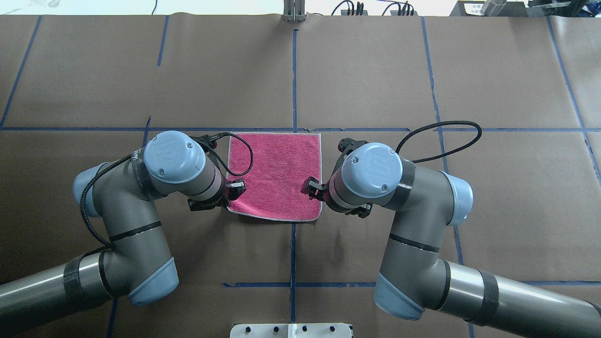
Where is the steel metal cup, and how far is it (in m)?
(490, 7), 1.078 m
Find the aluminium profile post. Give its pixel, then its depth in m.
(293, 11), 0.992 m
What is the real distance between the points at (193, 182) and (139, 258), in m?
0.133
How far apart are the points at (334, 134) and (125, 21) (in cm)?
75.1
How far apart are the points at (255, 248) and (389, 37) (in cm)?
74.6
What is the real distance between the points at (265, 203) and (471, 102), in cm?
64.7
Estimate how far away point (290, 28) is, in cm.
102.0
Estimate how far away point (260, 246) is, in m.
0.787
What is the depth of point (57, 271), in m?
0.472
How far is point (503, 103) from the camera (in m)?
0.935
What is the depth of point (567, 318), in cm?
44.9
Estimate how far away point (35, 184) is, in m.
0.830
